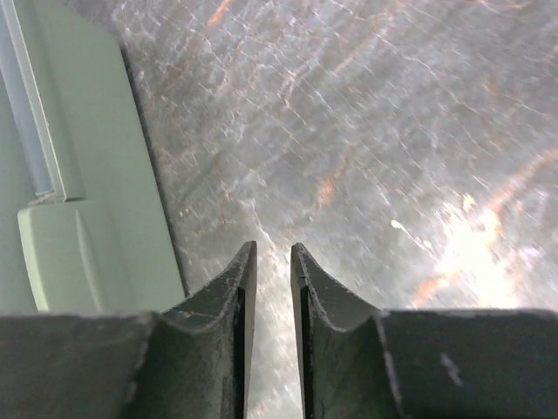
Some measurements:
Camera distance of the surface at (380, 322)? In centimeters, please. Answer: 4.0 centimeters
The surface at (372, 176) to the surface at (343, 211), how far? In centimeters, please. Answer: 3.3 centimeters
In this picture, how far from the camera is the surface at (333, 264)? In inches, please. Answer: 10.4 inches
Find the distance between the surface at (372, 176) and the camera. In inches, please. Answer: 9.7 inches
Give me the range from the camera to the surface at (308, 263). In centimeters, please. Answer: 11.9 centimeters
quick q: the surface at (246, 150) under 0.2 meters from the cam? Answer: no
